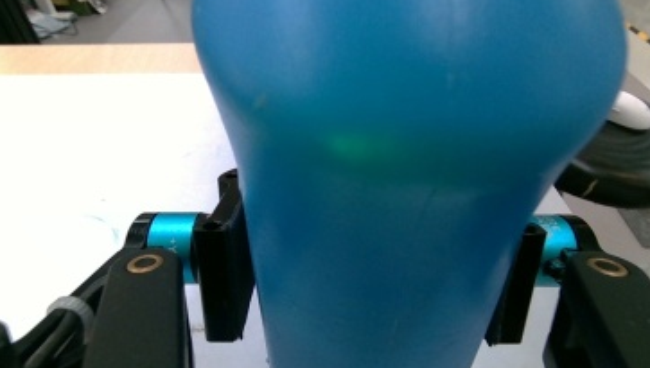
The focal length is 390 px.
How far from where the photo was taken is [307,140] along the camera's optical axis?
49mm

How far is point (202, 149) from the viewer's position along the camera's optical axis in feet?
1.022

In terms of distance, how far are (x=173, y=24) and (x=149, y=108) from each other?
2.239 m

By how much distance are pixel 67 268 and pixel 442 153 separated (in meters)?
0.251

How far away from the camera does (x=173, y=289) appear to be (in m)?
0.064

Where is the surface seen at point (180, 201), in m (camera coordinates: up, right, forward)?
(-0.013, -0.101, 0.269)

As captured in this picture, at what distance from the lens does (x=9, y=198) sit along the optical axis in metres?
0.266

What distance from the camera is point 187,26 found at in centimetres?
227.3

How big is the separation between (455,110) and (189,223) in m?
0.064

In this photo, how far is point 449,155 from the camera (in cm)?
4.7

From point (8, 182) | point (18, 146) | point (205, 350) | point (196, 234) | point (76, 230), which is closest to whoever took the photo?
point (196, 234)

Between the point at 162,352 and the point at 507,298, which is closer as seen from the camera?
the point at 162,352

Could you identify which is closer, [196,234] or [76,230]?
[196,234]

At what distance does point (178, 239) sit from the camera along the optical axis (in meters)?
0.085

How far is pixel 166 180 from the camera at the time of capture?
11.21 inches

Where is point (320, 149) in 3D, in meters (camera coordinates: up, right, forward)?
(0.004, -0.001, 0.049)

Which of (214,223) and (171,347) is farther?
(214,223)

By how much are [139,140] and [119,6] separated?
8.814 feet

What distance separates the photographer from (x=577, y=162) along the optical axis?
56.6 centimetres

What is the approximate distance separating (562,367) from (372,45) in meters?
0.069

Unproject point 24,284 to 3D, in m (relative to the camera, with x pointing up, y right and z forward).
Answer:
(-0.058, -0.172, 0.217)

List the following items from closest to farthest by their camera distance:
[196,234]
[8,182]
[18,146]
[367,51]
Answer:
1. [367,51]
2. [196,234]
3. [8,182]
4. [18,146]

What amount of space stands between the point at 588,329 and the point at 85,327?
0.085 meters
